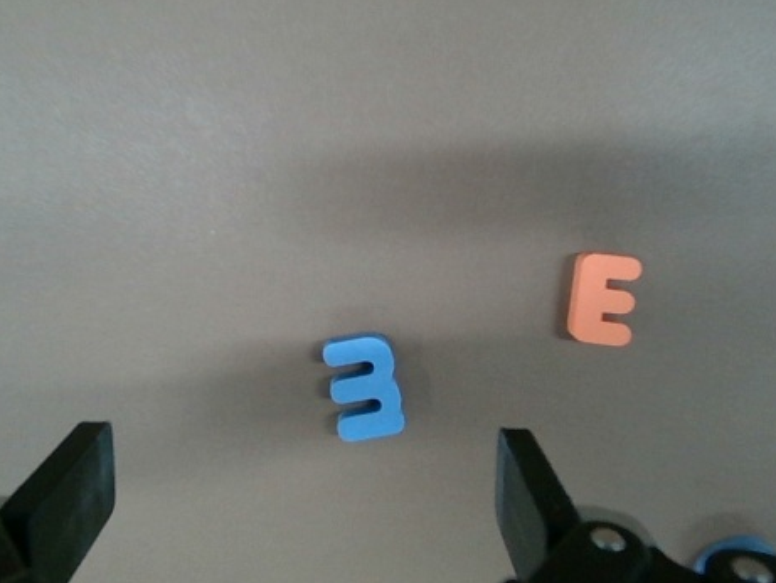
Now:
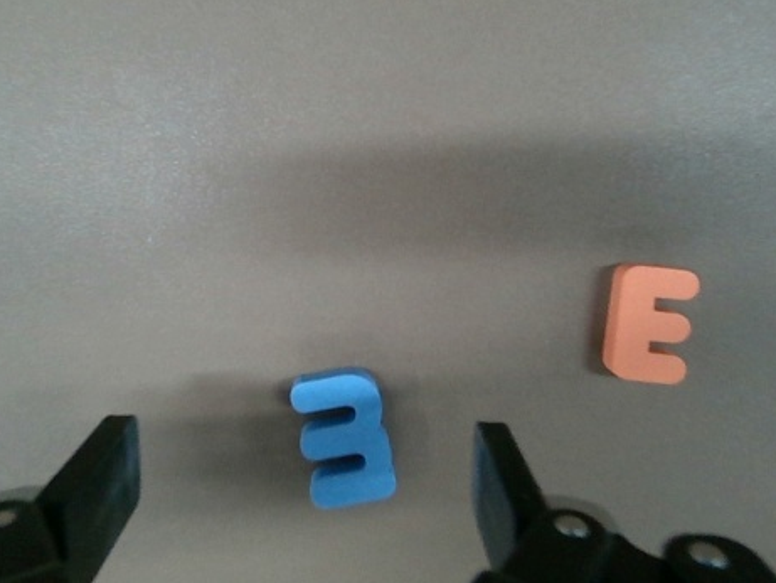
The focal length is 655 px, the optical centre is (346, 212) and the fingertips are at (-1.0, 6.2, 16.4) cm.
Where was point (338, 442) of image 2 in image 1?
[360, 390]
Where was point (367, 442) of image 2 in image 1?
[383, 390]
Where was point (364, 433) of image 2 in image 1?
[380, 383]
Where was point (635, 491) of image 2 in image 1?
[592, 431]
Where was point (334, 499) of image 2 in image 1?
[356, 434]
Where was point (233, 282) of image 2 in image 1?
[277, 266]
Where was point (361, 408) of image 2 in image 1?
[377, 363]
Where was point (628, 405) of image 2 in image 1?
[586, 363]
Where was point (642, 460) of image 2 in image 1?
[597, 407]
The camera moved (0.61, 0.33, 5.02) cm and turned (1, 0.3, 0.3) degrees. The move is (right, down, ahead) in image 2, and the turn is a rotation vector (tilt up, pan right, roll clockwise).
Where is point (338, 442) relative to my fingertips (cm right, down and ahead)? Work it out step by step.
Match in image 1: (360, 390)
Lens distortion: small
With the camera's turn undone = (360, 390) rotated by (-1, -0.3, -0.3) degrees = (358, 402)
Shift in y = 402 − 442 = -40 px
Pixels from centre = 402 − 212 = 190 px
Depth = (focal length × move down − pixels from centre × move ahead) ÷ shift = (655 × 0.33 − 190 × 5.02) ÷ (-40) = (216.15 − 953.8) ÷ (-40) = -737.65 ÷ (-40) = 18.4 cm
Right of the camera = (x − centre x) × depth ÷ focal length = (338 − 346) × 18.4 ÷ 655 = -0.2 cm
Down from the camera = (y − centre y) × depth ÷ focal length = (442 − 212) × 18.4 ÷ 655 = 6.5 cm
Offset = (right, down, depth) − fingertips = (-0.2, 6.5, 18.4) − (-1.0, 6.2, 16.4) = (0.8, 0.3, 2.0) cm
Would the fingertips close on that exact spot? no
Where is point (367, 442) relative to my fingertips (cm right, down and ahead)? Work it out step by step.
Match in image 1: (383, 390)
Lens distortion: small
With the camera's turn undone = (383, 390) rotated by (-1, -0.3, -0.3) degrees = (381, 402)
Shift in y = 402 − 442 = -40 px
Pixels from centre = 402 − 212 = 190 px
Depth = (focal length × move down − pixels from centre × move ahead) ÷ shift = (655 × 0.33 − 190 × 5.02) ÷ (-40) = (216.15 − 953.8) ÷ (-40) = -737.65 ÷ (-40) = 18.4 cm
Right of the camera = (x − centre x) × depth ÷ focal length = (367 − 346) × 18.4 ÷ 655 = 0.6 cm
Down from the camera = (y − centre y) × depth ÷ focal length = (442 − 212) × 18.4 ÷ 655 = 6.5 cm
Offset = (right, down, depth) − fingertips = (0.6, 6.5, 18.4) − (-1.0, 6.2, 16.4) = (1.6, 0.3, 2.0) cm
Would the fingertips close on that exact spot? no
